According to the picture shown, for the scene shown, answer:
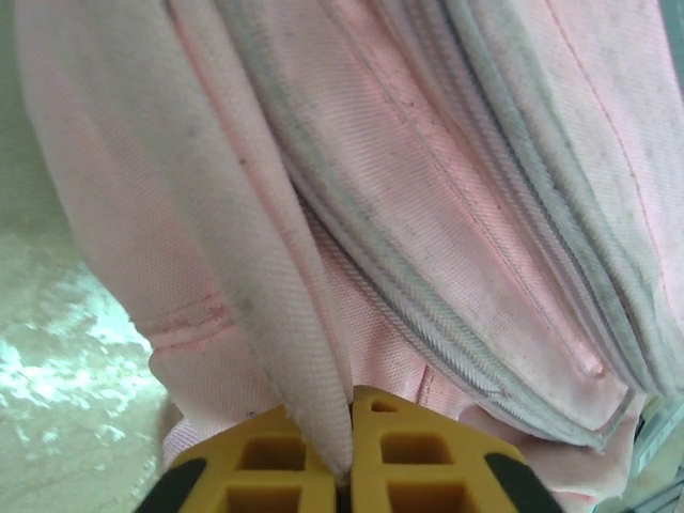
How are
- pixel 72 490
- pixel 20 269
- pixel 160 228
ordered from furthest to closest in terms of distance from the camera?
1. pixel 72 490
2. pixel 20 269
3. pixel 160 228

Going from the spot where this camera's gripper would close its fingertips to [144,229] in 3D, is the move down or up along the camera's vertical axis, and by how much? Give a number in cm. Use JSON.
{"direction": "up", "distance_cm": 4.0}

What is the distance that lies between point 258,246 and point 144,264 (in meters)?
0.040

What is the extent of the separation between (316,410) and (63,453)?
117 millimetres

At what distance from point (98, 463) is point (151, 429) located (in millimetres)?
19

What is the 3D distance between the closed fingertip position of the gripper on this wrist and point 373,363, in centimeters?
2.5

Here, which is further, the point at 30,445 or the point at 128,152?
the point at 30,445

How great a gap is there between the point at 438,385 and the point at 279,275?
81 mm

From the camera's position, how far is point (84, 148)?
0.089m

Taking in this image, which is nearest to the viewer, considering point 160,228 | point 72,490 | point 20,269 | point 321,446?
point 321,446

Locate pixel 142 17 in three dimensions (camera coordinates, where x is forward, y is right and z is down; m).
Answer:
(0.067, -0.032, -0.039)

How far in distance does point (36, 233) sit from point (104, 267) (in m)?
0.038

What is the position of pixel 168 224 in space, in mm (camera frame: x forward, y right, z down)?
(89, -36, -6)

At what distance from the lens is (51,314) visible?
0.403 feet

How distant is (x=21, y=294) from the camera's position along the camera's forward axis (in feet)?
0.386

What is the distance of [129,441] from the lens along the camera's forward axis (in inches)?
5.73

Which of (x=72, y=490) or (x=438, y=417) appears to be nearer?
(x=438, y=417)

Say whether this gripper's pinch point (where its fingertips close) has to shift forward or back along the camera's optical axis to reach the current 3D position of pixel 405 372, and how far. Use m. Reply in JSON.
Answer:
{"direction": "forward", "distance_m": 0.027}

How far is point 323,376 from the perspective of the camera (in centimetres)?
6.8

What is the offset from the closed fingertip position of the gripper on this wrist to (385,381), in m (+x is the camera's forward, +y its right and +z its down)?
(0.025, 0.013, 0.002)

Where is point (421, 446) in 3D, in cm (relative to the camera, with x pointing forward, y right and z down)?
(7.3, 1.5, 3.4)

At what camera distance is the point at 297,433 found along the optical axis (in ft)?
0.237

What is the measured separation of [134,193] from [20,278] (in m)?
0.058

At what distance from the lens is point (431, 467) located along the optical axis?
0.199ft

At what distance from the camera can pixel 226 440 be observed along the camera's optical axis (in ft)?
0.228

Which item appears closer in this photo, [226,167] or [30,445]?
[226,167]

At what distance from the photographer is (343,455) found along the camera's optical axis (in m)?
0.066
